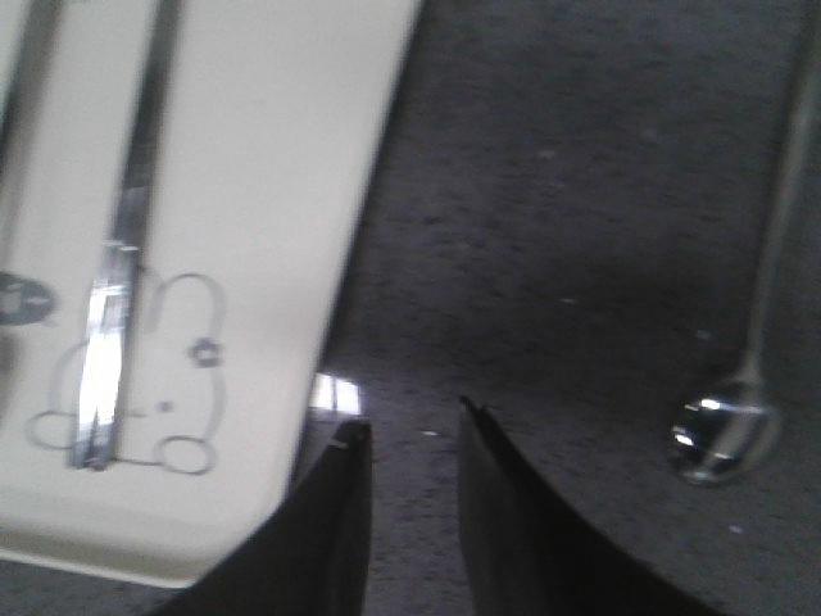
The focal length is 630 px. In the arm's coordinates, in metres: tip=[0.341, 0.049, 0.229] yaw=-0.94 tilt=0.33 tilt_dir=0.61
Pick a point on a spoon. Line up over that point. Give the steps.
Spoon: at (727, 426)
Where the gripper would land: (417, 371)
Gap right in the picture: about 0.116 m
Gap up in the picture: about -0.024 m
Picture right, in the arm's axes = (cos(yaw), sin(yaw)) = (cos(-0.94), sin(-0.94)) = (0.590, -0.808)
Picture up, in the arm's axes = (-sin(yaw), cos(yaw)) = (0.808, 0.590)
Move = gap right * picture right + gap up * picture up = 0.116 * (0.590, -0.808) + (-0.024) * (0.808, 0.590) = (0.049, -0.108) m
Goal = tip + move = (0.341, 0.049) + (0.049, -0.108) = (0.390, -0.059) m
Length of the move = sqrt(0.049^2 + (-0.108)^2) = 0.119 m
Lined up already (within 0.02 m)? 0.119 >= 0.02, so no
